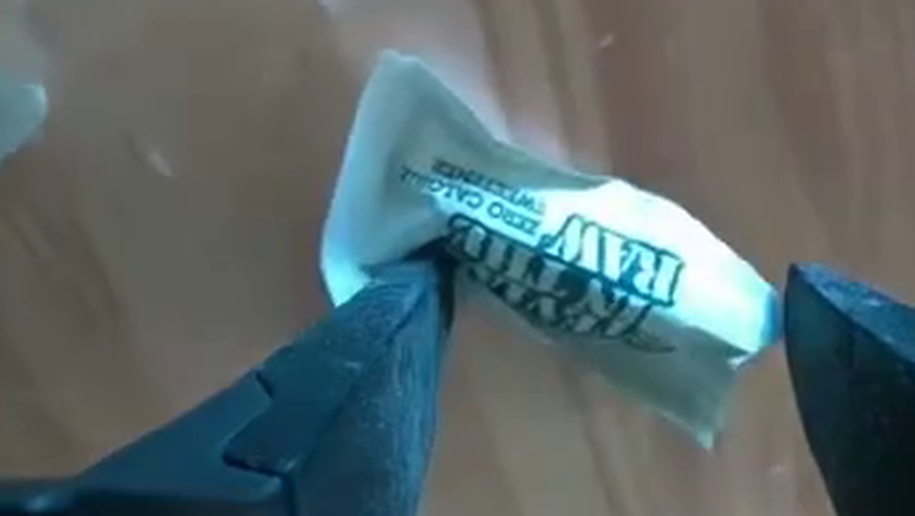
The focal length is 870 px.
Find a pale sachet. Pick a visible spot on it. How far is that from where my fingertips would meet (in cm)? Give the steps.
Where the fingertips would meet: pixel (623, 293), depth ≈ 10.9 cm
Pale sachet: pixel (589, 259), depth ≈ 9.9 cm
Ahead = object depth − fingertip depth = 9.9 − 10.9 = -1.0 cm
Right of the fingertips ≈ -0.5 cm
Down from the fingertips ≈ -0.6 cm
Straight-line distance = √(ahead² + right² + down²) = √((-1.0)² + (-0.5)² + (-0.6)²) = 1.3 cm
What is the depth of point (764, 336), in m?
0.105
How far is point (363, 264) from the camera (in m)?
0.104
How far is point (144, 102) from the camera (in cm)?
9.5
